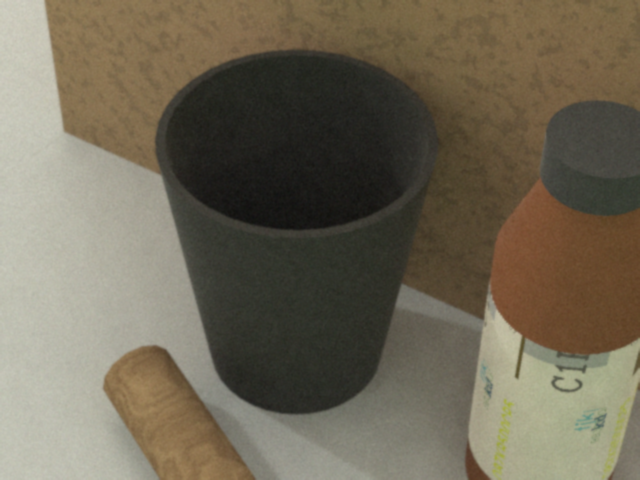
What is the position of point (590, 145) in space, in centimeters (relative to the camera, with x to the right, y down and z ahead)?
(6.8, -2.4, 36.6)

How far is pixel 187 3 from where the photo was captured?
1.620 feet

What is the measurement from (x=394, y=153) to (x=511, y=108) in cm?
4.2

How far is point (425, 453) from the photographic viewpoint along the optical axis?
472 mm

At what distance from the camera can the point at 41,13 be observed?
0.636 metres

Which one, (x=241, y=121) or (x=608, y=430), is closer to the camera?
(x=608, y=430)

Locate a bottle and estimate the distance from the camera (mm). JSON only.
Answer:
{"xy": [564, 309], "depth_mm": 382}

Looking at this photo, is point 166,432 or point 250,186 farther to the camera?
point 250,186

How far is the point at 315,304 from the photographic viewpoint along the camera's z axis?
0.432 metres

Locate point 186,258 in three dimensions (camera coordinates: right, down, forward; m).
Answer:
(-0.041, 0.006, 0.449)

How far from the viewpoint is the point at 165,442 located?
44.6 cm

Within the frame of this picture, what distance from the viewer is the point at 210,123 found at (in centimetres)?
46.3

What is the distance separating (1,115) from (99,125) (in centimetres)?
4.9

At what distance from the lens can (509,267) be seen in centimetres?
39.1

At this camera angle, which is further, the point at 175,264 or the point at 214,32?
the point at 175,264

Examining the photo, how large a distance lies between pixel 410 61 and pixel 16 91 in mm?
211

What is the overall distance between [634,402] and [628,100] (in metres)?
0.120

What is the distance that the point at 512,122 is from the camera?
0.447 meters
